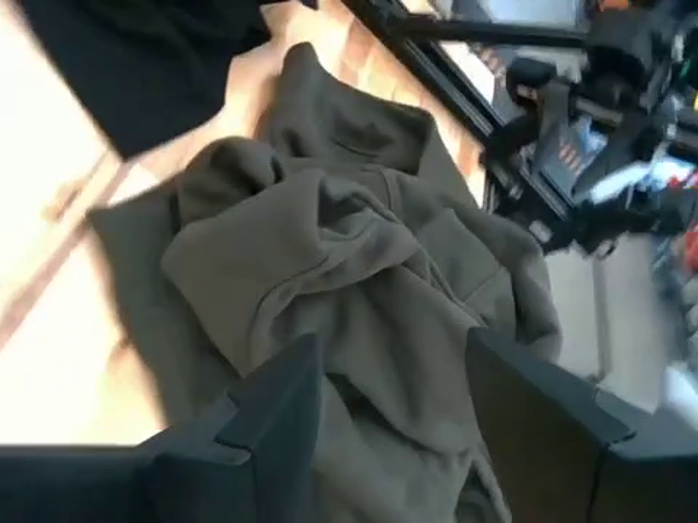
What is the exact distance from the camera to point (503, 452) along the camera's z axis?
0.276 feet

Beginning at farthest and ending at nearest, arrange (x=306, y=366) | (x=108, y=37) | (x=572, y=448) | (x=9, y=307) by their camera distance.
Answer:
(x=108, y=37) > (x=9, y=307) > (x=306, y=366) > (x=572, y=448)

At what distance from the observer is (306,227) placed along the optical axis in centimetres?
27.8

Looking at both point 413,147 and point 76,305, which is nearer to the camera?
point 76,305

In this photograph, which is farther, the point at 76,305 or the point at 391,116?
the point at 391,116

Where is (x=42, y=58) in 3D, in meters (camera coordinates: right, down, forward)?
(-0.203, -0.134, 0.311)

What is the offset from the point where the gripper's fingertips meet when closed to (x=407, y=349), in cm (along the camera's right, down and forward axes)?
(2.7, 3.7, 19.4)

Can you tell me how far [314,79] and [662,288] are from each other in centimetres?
379.7

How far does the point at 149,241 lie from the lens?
316 mm

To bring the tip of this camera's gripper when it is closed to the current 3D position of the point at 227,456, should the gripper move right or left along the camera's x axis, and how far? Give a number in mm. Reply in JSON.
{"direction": "left", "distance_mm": 25}

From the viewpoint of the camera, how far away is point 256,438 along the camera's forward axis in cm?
6.0

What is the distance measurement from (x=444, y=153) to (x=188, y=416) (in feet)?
0.999

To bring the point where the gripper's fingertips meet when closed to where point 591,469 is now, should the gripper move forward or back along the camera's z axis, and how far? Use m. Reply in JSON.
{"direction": "back", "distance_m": 0.051}

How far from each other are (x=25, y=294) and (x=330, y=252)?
0.175 metres

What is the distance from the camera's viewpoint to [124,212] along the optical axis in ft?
1.025

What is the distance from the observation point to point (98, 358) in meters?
0.283

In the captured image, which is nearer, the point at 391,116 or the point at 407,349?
the point at 407,349

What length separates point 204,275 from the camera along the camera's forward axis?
28.6 centimetres

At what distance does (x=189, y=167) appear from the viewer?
1.077 ft

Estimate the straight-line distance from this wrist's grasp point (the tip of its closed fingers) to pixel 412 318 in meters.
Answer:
0.197

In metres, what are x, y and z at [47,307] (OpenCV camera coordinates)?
(-0.175, 0.027, 0.272)

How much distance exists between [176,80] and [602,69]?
35.2 cm

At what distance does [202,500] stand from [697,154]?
18.62 inches

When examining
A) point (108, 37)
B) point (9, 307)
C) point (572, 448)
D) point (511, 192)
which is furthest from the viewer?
point (511, 192)

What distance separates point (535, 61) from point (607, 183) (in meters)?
0.138

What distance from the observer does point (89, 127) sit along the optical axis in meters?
0.319

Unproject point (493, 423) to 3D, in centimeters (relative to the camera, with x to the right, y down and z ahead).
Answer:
(2.7, 3.1, 8.8)
